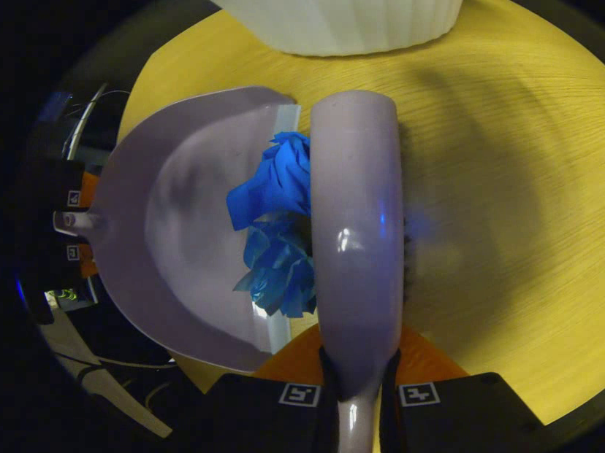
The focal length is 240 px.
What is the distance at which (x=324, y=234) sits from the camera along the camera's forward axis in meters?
0.091

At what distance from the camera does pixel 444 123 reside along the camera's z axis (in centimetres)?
11.8

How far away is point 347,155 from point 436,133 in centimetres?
8.5

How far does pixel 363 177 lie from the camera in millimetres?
83

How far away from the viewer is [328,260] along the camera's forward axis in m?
0.090

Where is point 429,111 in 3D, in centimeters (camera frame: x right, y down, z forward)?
(7.9, -8.9, 12.1)

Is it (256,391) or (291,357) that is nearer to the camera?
(256,391)

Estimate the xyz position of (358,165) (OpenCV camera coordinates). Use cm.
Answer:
(2.0, -2.6, 8.3)

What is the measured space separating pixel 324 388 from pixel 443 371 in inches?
1.96

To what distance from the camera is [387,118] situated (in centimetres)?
8.4

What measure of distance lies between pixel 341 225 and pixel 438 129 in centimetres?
10.7

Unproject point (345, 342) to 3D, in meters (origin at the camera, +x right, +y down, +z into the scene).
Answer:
(0.016, 0.056, 0.087)

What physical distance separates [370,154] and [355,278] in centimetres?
5.4

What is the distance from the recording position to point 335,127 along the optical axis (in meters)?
0.086

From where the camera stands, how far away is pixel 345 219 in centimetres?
8.5

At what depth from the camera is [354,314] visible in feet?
0.278

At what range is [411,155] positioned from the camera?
5.10 inches

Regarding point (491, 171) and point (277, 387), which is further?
point (491, 171)

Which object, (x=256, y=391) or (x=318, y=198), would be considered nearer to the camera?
(x=256, y=391)

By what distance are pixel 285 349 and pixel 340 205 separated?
0.272ft
